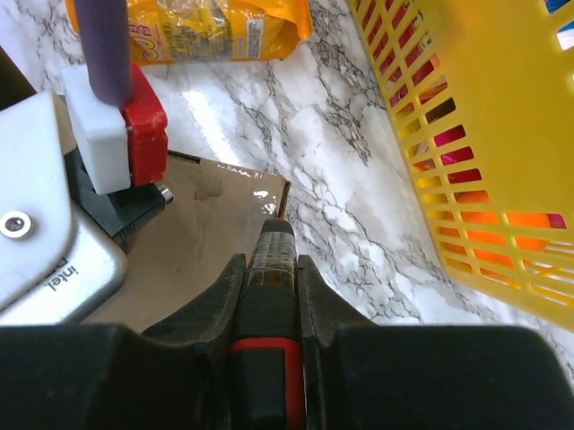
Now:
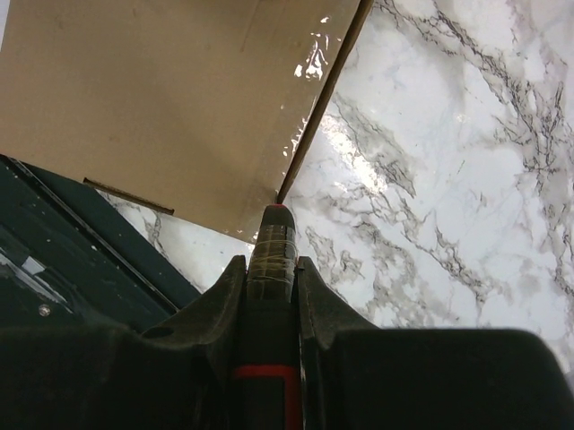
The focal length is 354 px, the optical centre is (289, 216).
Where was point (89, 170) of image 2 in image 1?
out of view
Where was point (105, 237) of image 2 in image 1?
out of view
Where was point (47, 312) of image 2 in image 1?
out of view
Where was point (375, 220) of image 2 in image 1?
out of view
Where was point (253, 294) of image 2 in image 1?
on the gripper
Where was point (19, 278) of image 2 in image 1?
out of view
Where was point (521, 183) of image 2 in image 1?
out of view
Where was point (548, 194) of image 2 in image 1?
out of view
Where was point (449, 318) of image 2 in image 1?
out of view
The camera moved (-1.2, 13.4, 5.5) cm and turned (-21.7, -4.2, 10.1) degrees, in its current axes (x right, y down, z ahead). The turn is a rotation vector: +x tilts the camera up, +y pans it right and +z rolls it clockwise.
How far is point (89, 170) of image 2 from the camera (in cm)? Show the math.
Match in image 1: out of view, so can't triangulate
Depth by eye ≈ 22.3 cm
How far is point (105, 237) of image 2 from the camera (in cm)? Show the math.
Match in image 1: out of view, so can't triangulate
Depth by eye ≈ 30.5 cm
